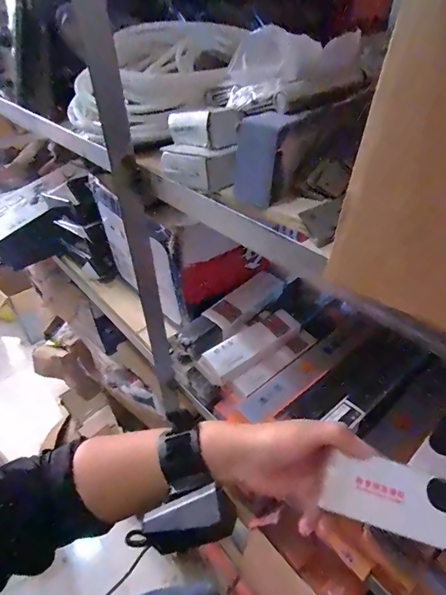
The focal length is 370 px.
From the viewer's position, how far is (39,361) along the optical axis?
114.7 centimetres

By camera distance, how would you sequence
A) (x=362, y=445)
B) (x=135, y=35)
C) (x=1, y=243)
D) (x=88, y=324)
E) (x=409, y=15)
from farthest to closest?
1. (x=88, y=324)
2. (x=1, y=243)
3. (x=135, y=35)
4. (x=362, y=445)
5. (x=409, y=15)

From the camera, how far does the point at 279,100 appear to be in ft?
0.908

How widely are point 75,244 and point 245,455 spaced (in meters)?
0.701

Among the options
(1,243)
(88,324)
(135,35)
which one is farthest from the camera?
(88,324)

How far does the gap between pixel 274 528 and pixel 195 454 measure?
1.302 ft

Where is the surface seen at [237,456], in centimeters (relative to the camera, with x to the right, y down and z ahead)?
(1.1, 12.8, 29.3)

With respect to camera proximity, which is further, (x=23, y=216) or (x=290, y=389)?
(x=23, y=216)

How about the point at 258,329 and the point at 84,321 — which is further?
the point at 84,321

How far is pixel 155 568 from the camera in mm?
1013

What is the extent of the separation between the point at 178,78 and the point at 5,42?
0.313m

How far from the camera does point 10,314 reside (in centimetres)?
192.5

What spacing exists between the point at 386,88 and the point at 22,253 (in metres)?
0.828

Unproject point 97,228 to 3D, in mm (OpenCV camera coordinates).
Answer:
(-251, -139, 732)

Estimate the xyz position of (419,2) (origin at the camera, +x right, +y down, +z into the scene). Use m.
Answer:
(0.072, -0.108, 0.134)

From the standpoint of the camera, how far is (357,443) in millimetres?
268

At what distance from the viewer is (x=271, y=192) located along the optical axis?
11.56 inches

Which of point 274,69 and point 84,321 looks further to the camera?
point 84,321

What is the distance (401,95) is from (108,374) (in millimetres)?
850

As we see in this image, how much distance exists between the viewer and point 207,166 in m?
0.313

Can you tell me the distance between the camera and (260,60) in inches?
11.67

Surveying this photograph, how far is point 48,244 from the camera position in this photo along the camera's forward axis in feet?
2.662

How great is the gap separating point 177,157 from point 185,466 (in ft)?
0.884
